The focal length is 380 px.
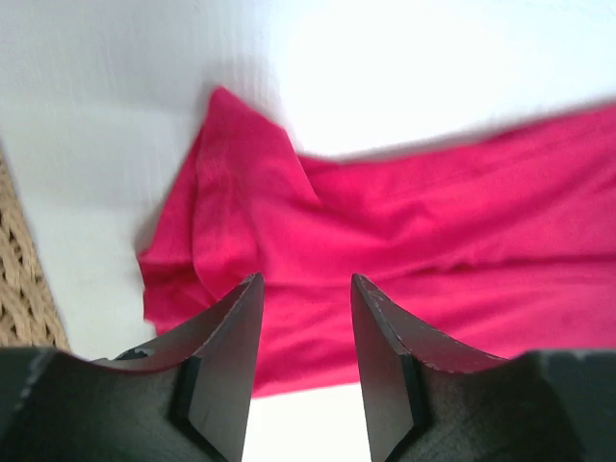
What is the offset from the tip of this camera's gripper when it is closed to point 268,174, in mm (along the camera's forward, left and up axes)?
(49, 20, 50)

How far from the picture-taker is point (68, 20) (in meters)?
0.171

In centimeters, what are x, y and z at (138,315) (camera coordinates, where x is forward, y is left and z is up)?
(26.1, 11.9, -5.4)

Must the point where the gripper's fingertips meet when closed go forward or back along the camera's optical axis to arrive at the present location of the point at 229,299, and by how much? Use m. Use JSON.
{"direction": "back", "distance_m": 0.037}

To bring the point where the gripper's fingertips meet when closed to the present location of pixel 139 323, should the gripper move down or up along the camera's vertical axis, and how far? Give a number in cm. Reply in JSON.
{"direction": "down", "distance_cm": 4.4}

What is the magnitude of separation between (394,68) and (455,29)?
0.037 metres

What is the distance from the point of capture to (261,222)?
0.211m

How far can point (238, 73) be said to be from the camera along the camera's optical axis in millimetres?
194

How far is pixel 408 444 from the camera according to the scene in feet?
0.217

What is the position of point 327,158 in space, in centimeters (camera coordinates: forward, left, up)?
(22.4, -1.0, 4.7)

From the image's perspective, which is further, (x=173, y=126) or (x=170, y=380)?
(x=173, y=126)

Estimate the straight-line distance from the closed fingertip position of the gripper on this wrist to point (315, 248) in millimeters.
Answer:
90

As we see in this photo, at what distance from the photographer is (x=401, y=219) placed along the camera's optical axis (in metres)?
0.236

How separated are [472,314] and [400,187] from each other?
136mm

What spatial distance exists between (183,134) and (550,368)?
206mm

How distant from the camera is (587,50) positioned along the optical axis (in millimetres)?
215

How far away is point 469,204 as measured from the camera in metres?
0.241

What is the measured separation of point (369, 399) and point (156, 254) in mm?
163

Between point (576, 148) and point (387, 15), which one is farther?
point (576, 148)

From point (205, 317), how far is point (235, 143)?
0.385 ft

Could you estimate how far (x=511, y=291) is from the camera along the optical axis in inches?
11.39

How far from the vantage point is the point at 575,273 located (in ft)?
0.962

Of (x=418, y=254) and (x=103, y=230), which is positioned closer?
(x=103, y=230)

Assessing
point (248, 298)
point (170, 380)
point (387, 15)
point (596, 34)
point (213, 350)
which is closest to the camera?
point (170, 380)

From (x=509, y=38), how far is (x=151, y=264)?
0.246 metres

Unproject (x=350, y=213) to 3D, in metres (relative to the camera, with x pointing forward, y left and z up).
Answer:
(0.228, -0.024, 0.014)

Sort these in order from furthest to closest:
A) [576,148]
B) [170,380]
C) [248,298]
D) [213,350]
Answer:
1. [576,148]
2. [248,298]
3. [213,350]
4. [170,380]
